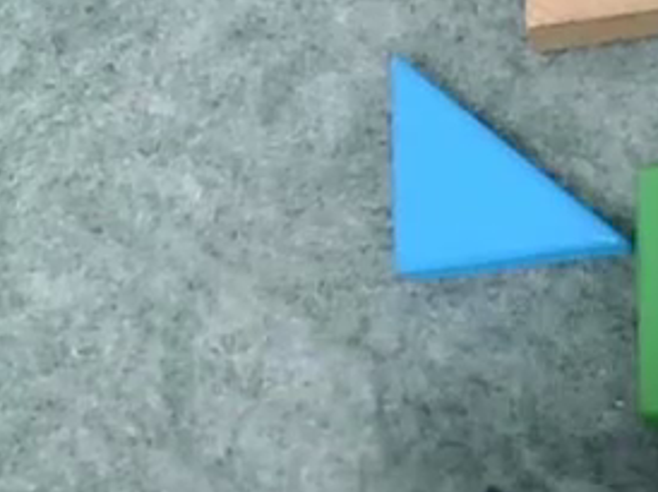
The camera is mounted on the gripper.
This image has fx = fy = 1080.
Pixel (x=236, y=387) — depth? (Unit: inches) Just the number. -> 5.9
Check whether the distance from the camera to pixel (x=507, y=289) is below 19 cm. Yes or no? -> Yes
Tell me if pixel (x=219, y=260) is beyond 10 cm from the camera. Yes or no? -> Yes
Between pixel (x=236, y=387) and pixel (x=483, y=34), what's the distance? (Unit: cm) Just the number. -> 6.1
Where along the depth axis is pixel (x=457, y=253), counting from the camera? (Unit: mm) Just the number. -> 142
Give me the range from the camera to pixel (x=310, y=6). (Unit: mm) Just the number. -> 166
